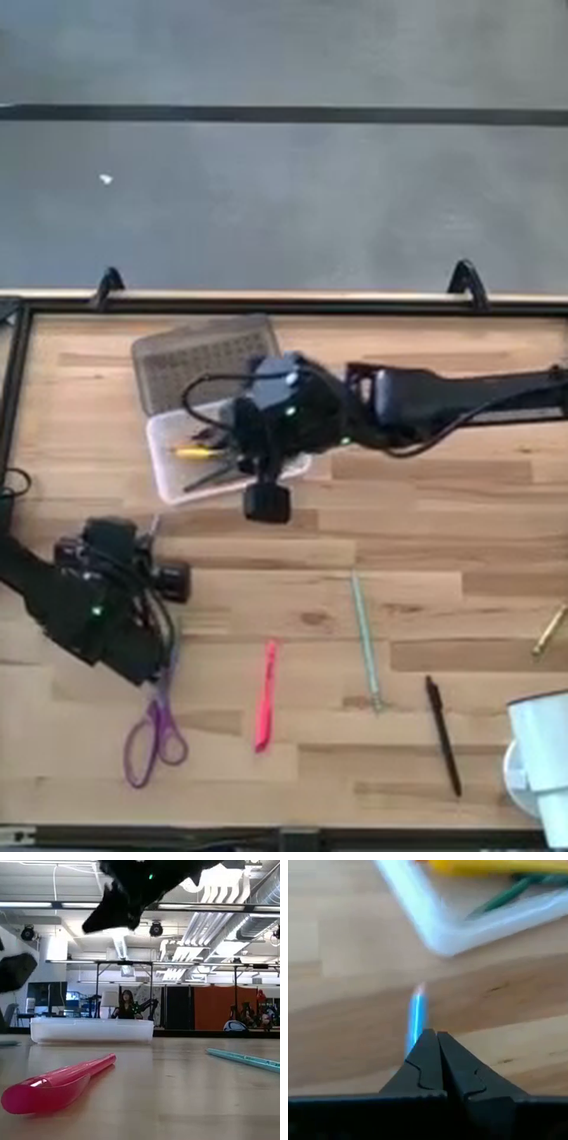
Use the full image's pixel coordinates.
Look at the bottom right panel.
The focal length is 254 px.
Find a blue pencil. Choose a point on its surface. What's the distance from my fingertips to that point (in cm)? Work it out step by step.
Where the fingertips would meet: at (441, 1046), depth ≈ 11.0 cm
Blue pencil: at (416, 1011), depth ≈ 13.1 cm
Ahead = object depth - fingertip depth = 13.1 - 11.0 = 2.1 cm
Right of the fingertips ≈ -1.1 cm
Down from the fingertips ≈ -1.4 cm
Distance = √(ahead² + right² + down²) = √(2.1² + (-1.1)² + (-1.4)²) = 2.8 cm
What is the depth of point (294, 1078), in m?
0.112
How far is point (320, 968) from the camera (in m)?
0.139
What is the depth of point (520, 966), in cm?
15.8
